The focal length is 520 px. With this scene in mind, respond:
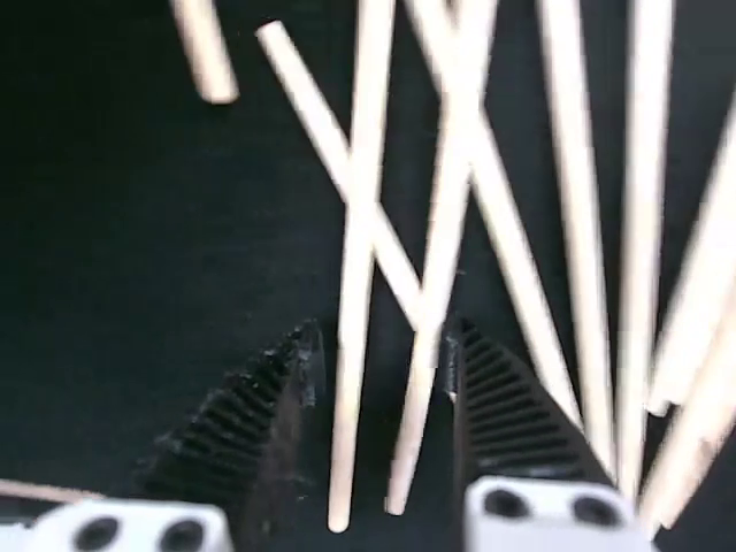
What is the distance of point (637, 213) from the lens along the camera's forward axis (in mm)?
118

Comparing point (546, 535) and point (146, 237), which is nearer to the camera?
point (546, 535)

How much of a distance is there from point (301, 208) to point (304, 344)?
0.102ft

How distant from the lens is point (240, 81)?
0.348 ft

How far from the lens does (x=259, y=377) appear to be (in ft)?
0.354

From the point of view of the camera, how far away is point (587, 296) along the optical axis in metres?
0.126

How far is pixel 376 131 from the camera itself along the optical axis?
0.360ft

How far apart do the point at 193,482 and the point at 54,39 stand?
0.088 metres

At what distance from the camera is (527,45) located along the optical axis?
0.343ft

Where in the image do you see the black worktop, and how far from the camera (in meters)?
(116,230), 0.117 meters

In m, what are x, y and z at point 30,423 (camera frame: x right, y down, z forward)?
(-0.087, 0.040, 0.137)

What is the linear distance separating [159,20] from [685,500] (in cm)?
18.6

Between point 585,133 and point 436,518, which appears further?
point 436,518

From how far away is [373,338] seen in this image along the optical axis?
5.16 inches

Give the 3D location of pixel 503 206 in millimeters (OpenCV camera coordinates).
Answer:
(32, -14, 117)

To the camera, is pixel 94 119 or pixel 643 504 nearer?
pixel 94 119

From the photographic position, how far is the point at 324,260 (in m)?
0.122
